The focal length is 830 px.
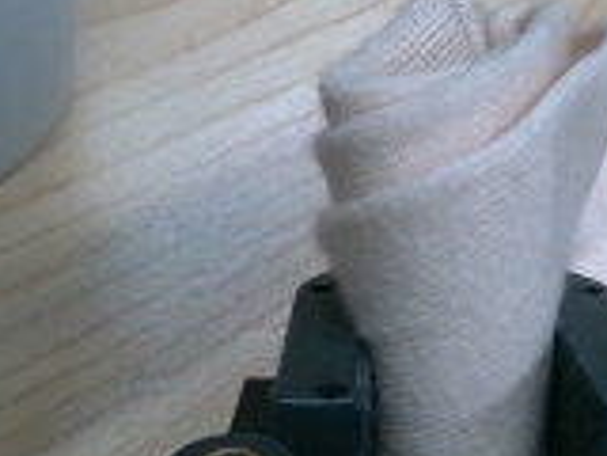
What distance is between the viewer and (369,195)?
0.079 m

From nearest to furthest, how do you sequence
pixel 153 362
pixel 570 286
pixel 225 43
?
pixel 570 286, pixel 153 362, pixel 225 43

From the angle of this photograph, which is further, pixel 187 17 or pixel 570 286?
pixel 187 17

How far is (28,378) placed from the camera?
13.3 centimetres

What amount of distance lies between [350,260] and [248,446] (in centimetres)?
2.1

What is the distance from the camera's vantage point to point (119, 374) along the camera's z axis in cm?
13.6

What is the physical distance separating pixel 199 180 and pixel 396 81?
0.080 metres

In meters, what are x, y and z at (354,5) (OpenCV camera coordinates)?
(0.012, -0.048, 0.182)

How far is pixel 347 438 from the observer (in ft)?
0.244

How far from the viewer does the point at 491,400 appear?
8.1 cm

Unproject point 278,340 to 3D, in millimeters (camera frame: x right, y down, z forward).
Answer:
(-4, 20, 144)

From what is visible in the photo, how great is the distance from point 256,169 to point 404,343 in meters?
0.083

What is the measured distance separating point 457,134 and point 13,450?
88mm

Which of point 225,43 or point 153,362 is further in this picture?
point 225,43

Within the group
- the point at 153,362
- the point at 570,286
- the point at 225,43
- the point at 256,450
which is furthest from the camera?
the point at 225,43

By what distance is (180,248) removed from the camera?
14.8 cm

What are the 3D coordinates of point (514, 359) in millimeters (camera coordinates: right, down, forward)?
(21, 13, 81)

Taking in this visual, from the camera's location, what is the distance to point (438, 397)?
0.265 ft

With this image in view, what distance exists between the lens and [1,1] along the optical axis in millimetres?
109

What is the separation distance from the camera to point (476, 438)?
0.082 metres

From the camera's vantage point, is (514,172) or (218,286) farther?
(218,286)

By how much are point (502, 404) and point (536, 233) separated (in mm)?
18

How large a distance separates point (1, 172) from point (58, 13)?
0.032 metres
